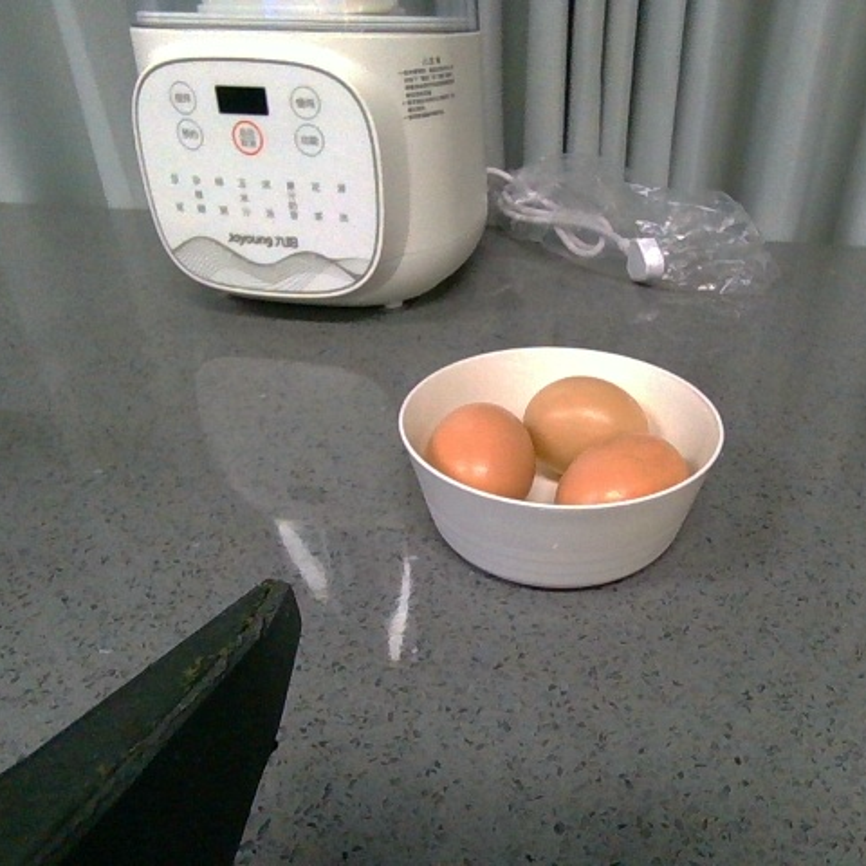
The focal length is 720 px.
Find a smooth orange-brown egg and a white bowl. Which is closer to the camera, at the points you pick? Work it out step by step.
Smooth orange-brown egg: pixel (576, 414), depth ≈ 28.0 cm
White bowl: pixel (536, 542), depth ≈ 22.7 cm
Depths: 22.7 < 28.0
Closer: white bowl
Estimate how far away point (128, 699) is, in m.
0.075
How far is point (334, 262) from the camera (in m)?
0.422
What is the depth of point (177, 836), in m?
0.075
